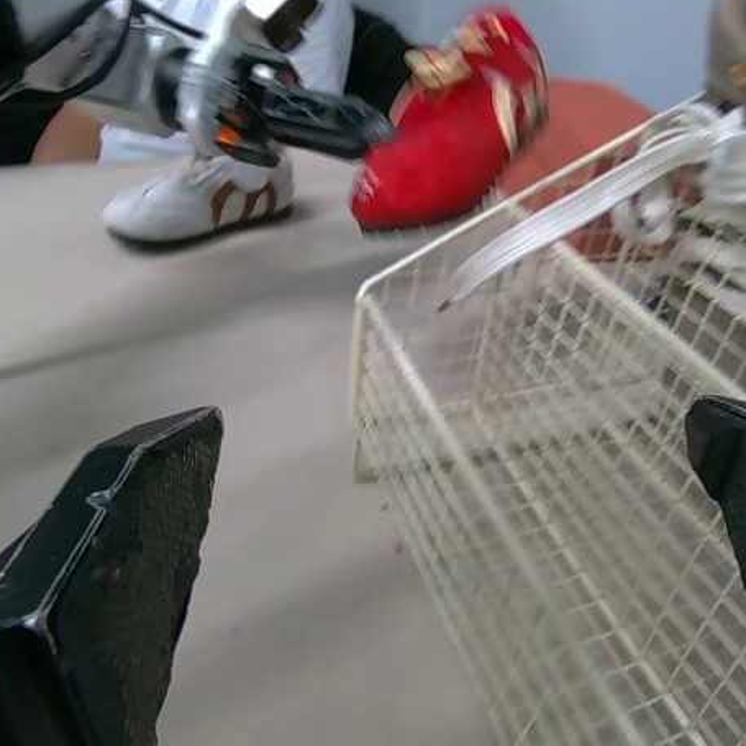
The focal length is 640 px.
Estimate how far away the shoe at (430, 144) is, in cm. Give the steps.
Physical span ≈ 12.9 cm
Opposite edges: (361, 229), (525, 28)
Span in pixels = sqrt((525 - 361)^2 + (229 - 28)^2) = 259 px
Depth = focal length * physical span / span in pixels = 640 * 12.9 / 259 = 31.9 cm
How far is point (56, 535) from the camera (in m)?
0.06
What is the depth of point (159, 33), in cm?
35.8
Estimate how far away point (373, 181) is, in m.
0.31
